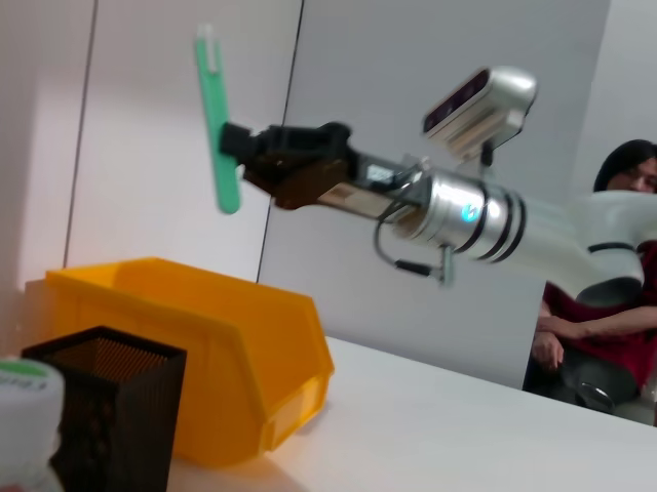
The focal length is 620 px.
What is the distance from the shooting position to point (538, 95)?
2.688 ft

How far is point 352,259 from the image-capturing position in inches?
35.81

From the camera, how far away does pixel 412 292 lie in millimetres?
893

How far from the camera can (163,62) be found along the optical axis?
2.018 feet

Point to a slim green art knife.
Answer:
(218, 123)

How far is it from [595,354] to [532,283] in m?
1.402

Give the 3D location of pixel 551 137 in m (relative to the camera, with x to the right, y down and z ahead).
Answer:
(0.300, -0.145, 0.822)

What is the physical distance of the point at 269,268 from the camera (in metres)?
0.943

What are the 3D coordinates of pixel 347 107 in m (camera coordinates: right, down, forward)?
(0.036, -0.200, 0.884)

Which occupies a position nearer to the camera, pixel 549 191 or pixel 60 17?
pixel 60 17

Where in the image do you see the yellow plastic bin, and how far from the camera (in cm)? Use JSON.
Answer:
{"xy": [205, 338], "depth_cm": 47.3}

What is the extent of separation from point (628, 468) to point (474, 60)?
52.1 centimetres

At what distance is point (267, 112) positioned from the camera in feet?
2.807

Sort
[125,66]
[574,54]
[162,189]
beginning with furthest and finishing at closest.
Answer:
[574,54] > [162,189] > [125,66]

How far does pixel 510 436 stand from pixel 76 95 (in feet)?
1.763

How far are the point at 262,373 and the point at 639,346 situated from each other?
1836 millimetres

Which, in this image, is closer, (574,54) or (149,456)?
(149,456)

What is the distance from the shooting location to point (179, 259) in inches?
28.37

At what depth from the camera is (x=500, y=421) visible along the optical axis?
70.3 centimetres
